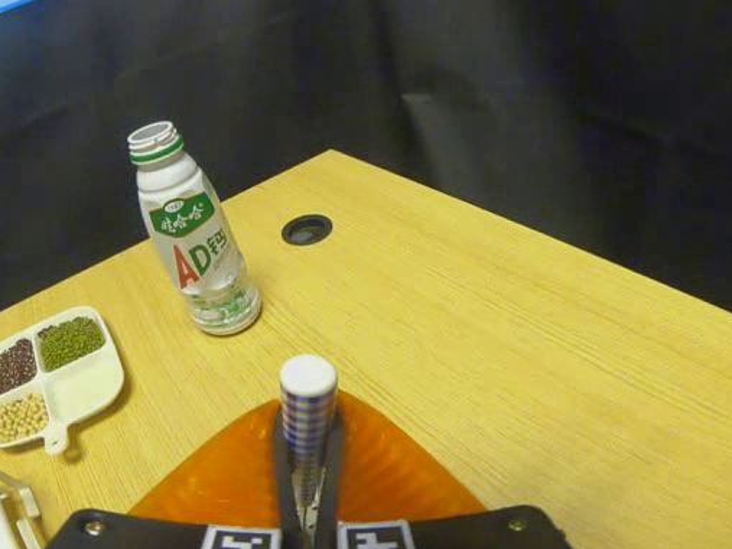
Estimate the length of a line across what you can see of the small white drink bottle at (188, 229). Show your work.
True size ~ 5.7 cm
Endpoints: (153, 245), (225, 214)
Size in pixels = sqrt((225 - 153)**2 + (245 - 214)**2) = 78 px
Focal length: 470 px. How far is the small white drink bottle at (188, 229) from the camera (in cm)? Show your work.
Distance = focal length * true size / size in pixels = 470 * 5.7 / 78 = 34.3 cm
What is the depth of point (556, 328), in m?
0.306
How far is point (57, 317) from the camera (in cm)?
41.0
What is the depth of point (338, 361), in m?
0.331
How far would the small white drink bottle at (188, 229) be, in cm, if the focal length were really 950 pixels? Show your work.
Distance = focal length * true size / size in pixels = 950 * 5.7 / 78 = 69.4 cm
